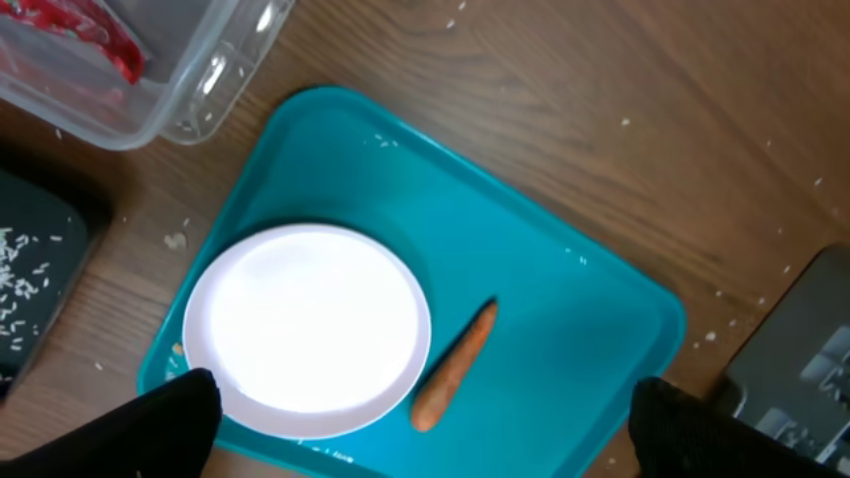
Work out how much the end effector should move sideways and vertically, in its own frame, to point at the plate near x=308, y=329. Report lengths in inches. Left: 3.7 in and down: 5.7 in
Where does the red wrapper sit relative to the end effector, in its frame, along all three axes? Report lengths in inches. Left: 7.1 in, up: 2.7 in and forward: 7.6 in
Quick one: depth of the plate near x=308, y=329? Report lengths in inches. Around 13.6 in
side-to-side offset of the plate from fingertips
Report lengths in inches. Left: 3.7 in
